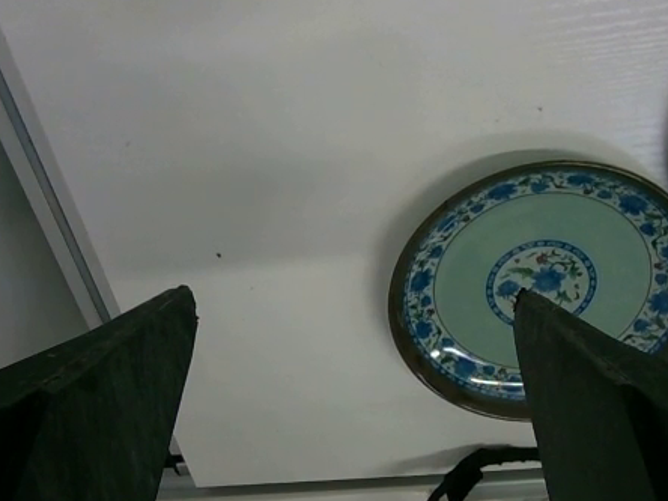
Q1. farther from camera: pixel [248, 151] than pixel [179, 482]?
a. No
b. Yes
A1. a

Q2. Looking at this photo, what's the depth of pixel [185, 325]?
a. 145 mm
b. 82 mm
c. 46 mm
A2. a

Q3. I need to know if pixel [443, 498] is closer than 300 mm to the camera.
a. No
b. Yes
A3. a

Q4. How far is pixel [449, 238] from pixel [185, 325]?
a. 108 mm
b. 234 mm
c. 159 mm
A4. c

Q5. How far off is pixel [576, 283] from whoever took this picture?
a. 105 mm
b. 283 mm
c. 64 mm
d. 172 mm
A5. b

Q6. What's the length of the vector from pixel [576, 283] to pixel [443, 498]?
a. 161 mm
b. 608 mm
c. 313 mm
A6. a

